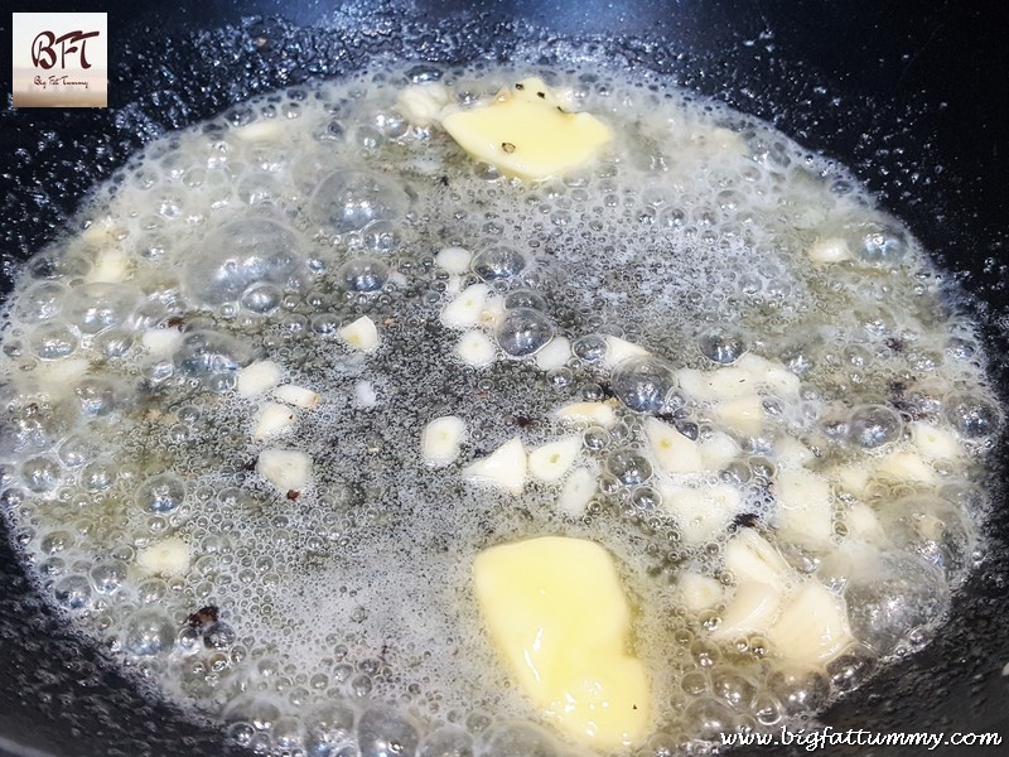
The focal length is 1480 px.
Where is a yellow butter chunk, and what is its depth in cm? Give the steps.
Pixel: (566, 635)
Opposite edges: (513, 544), (627, 743)
Apparent size = √((627 - 513)² + (743 - 544)²) = 229 px
Actual size ≈ 2.8 cm
Depth = focal length · actual size / apparent size = 1480 · 2.8 / 229 = 18.1 cm
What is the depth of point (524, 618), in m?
0.18
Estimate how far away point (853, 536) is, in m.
0.19
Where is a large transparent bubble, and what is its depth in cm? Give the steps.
Pixel: (241, 260)
Opposite edges: (183, 281), (297, 240)
Apparent size = √((297 - 183)² + (281 - 240)²) = 121 px
Actual size ≈ 1.8 cm
Depth = focal length · actual size / apparent size = 1480 · 1.8 / 121 = 22.0 cm
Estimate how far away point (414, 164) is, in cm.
23.7
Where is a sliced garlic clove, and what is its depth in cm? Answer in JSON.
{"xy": [811, 626], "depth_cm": 18.5}
